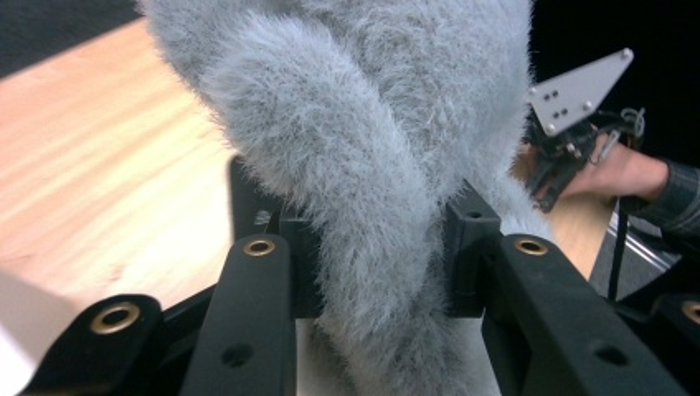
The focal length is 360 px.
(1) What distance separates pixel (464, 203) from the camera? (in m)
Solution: 0.088 metres
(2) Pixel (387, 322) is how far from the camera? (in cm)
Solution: 8.4 centimetres
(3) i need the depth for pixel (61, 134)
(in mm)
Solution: 346 millimetres
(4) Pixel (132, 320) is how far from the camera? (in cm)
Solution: 5.8 centimetres
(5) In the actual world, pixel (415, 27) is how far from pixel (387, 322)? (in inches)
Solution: 2.7 inches
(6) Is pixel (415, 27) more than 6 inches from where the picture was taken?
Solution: Nope
